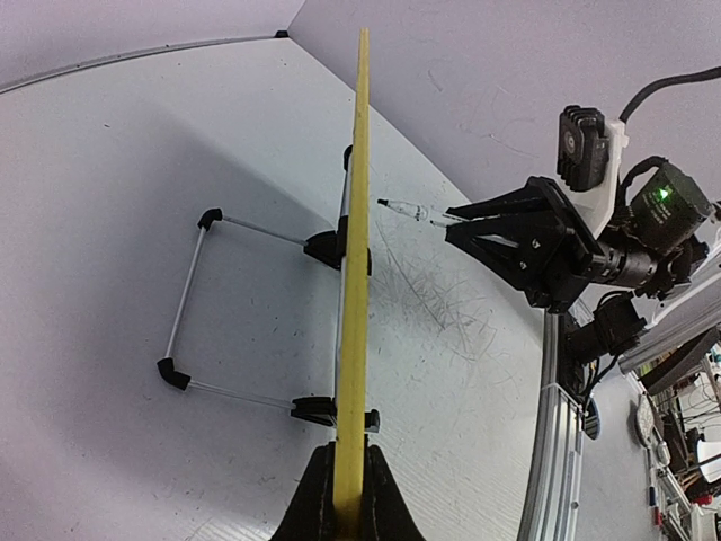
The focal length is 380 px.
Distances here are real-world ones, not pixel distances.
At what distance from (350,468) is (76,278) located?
0.25 m

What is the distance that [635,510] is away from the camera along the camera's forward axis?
1.534ft

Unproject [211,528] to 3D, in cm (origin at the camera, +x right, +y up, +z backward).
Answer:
(-8.8, -16.7, -19.2)

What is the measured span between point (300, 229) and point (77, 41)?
0.36 meters

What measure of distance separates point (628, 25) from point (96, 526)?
2.807 ft

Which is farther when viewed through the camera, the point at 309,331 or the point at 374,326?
the point at 374,326

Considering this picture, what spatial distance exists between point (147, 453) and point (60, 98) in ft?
1.13

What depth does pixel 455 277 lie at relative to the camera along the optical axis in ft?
1.67

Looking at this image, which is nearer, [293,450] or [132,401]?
[132,401]

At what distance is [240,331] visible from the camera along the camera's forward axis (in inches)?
11.26

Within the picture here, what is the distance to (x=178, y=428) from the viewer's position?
0.22 metres

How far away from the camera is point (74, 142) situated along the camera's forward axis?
0.909ft

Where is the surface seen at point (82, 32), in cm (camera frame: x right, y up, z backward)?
(-31.4, 27.1, -31.6)

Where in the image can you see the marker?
(404, 207)

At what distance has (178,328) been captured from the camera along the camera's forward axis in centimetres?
25.6

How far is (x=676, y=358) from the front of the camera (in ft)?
2.87

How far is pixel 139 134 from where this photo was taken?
0.33 meters

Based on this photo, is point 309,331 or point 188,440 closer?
point 188,440
